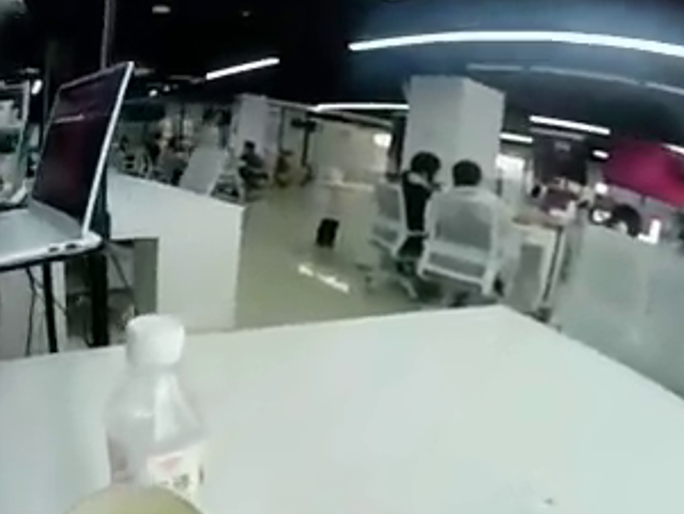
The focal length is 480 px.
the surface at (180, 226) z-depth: 1.98 metres
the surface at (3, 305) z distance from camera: 1.41 metres
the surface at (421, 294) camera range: 3.56 metres
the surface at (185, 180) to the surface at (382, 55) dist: 3.36 metres
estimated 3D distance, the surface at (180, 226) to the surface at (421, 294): 2.06 metres
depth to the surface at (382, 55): 5.25 metres
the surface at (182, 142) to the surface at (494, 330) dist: 4.98 metres
